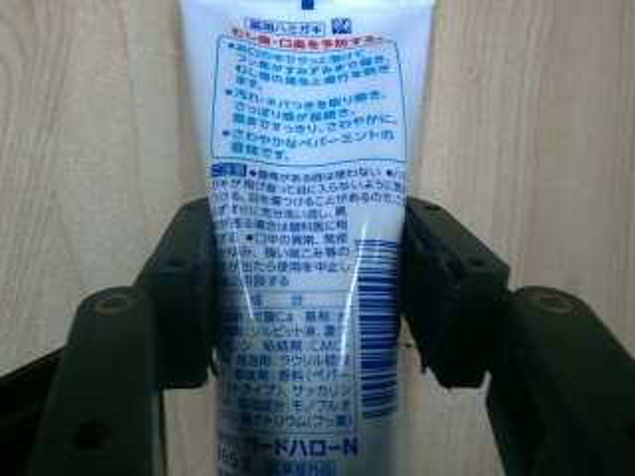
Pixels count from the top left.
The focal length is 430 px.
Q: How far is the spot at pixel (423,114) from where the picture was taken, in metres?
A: 0.11 metres
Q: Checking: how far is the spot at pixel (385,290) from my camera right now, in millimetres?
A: 86 millimetres
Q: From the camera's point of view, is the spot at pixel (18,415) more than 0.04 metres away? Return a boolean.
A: true
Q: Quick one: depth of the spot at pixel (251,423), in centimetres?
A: 8 centimetres
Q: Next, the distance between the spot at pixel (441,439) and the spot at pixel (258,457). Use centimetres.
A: 5 centimetres
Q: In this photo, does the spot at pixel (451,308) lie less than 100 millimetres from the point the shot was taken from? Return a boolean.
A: true
